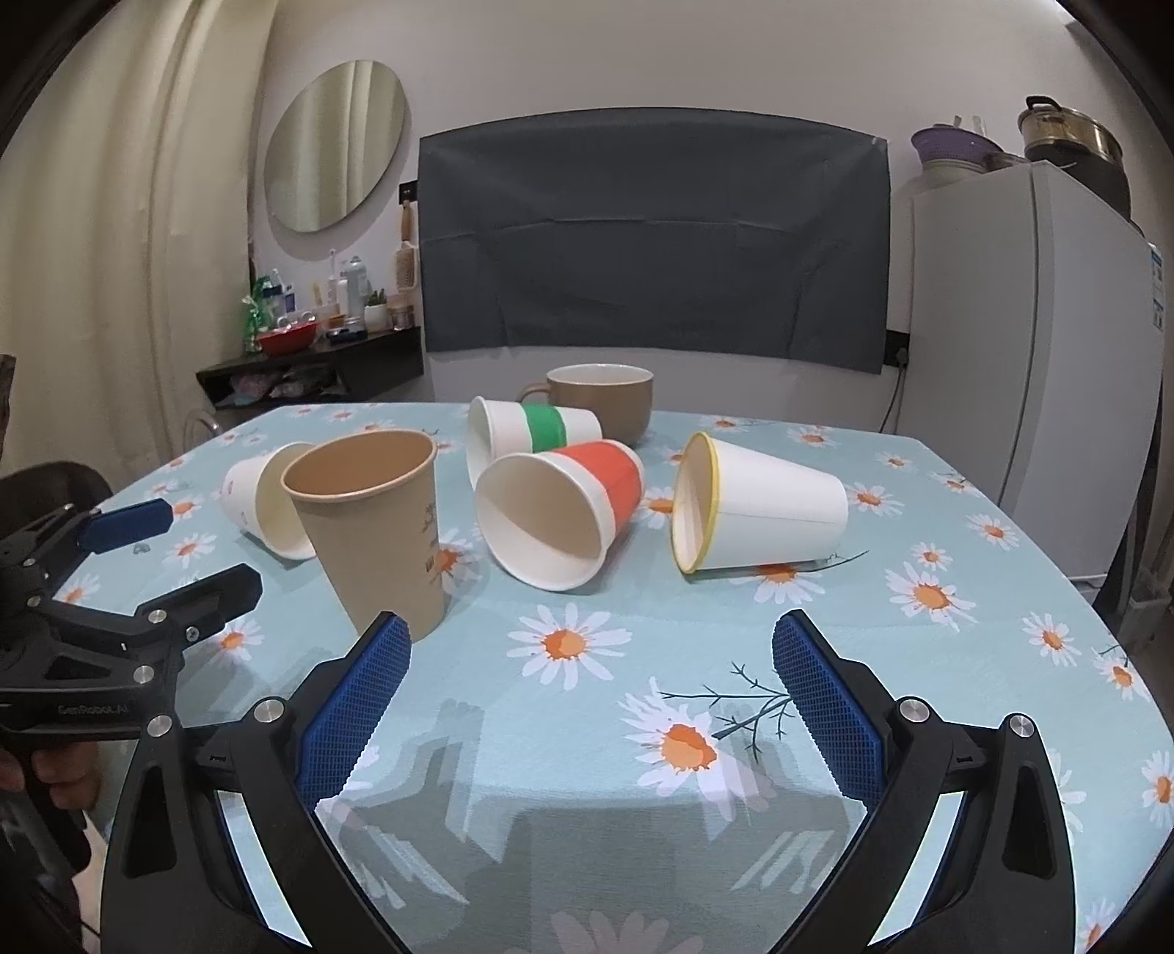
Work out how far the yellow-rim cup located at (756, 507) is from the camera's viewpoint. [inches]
Close to 8.4 inches.

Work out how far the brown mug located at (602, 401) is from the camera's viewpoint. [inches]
Close to 14.8 inches.

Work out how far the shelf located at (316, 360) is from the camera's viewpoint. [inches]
Close to 34.2 inches.

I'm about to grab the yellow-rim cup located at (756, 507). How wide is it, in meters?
roughly 0.063 meters

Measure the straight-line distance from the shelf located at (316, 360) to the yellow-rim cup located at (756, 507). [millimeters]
About 1002 millimeters apart.

